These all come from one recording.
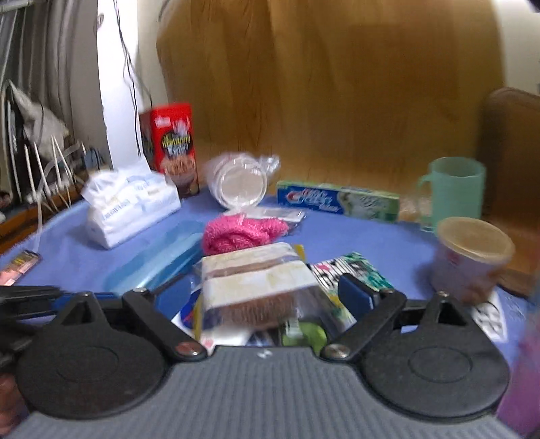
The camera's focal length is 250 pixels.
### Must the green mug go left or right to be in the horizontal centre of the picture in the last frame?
left

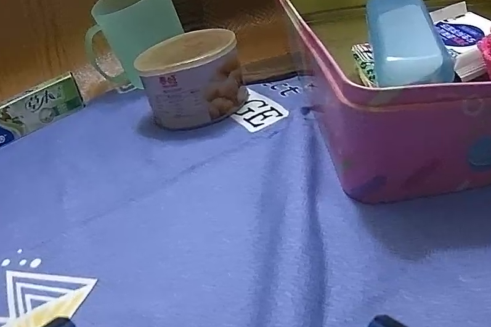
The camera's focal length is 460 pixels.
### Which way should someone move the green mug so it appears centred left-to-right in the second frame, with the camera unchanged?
right

